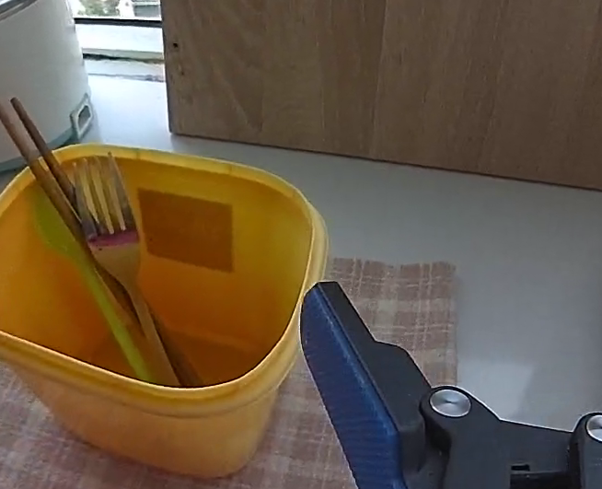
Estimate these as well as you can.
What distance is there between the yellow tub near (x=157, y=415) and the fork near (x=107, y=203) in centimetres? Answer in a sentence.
Going straight from the yellow tub near (x=157, y=415) to the fork near (x=107, y=203) covers 11.0 cm.
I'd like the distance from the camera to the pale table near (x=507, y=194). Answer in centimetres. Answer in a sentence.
Measured from the camera, the pale table near (x=507, y=194) is 44.6 cm away.
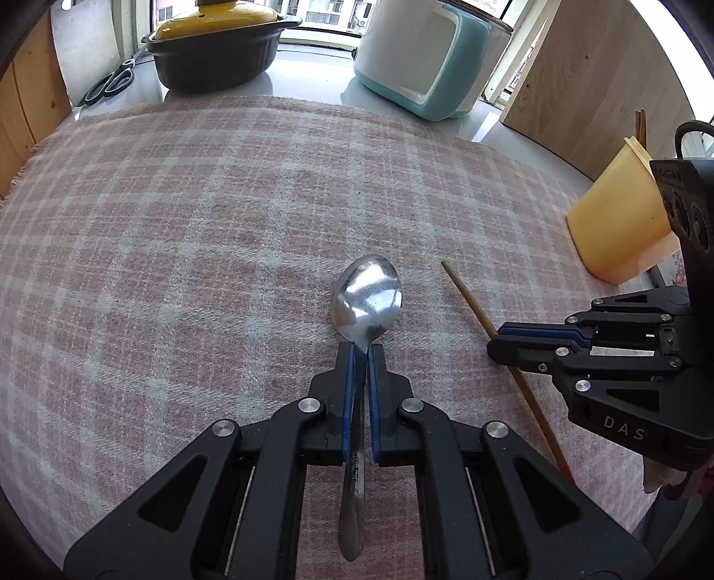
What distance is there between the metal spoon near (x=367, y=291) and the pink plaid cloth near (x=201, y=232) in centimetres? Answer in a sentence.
Going straight from the metal spoon near (x=367, y=291) to the pink plaid cloth near (x=201, y=232) covers 10.2 cm.
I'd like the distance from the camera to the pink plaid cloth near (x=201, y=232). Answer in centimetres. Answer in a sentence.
Measured from the camera, the pink plaid cloth near (x=201, y=232) is 14.0 cm away.
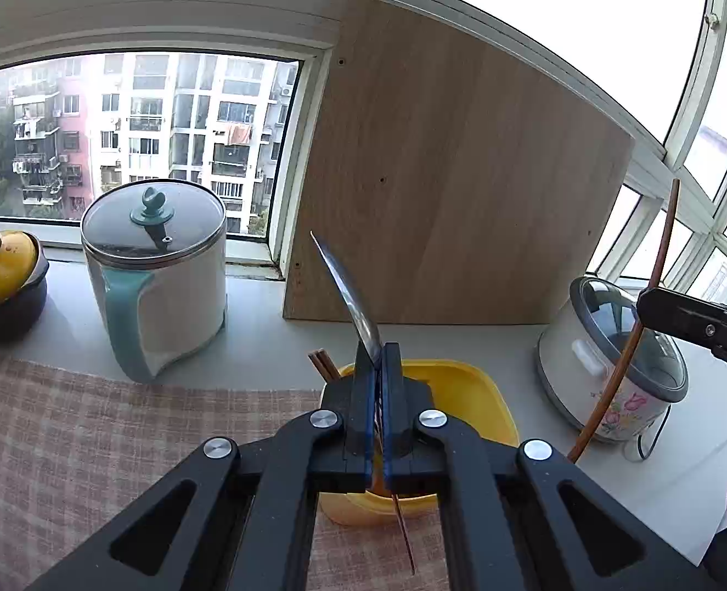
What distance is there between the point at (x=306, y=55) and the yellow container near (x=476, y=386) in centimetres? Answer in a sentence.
Going straight from the point at (x=306, y=55) to the yellow container near (x=476, y=386) covers 39.7 cm.
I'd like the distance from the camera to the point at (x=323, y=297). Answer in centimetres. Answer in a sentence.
Measured from the camera, the point at (x=323, y=297) is 44.5 cm away.
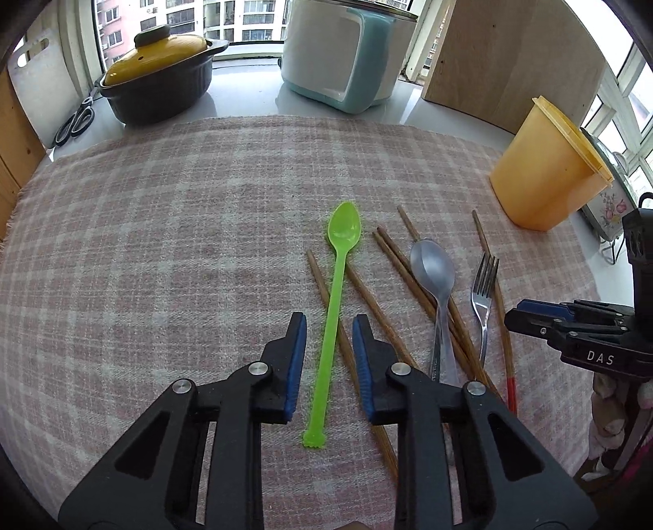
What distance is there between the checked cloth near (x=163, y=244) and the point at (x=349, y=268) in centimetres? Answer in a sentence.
Going straight from the checked cloth near (x=163, y=244) to the point at (x=349, y=268) covers 14.2 cm.
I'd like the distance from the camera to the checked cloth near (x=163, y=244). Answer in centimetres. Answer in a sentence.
Measured from the camera, the checked cloth near (x=163, y=244) is 16.1 cm away.
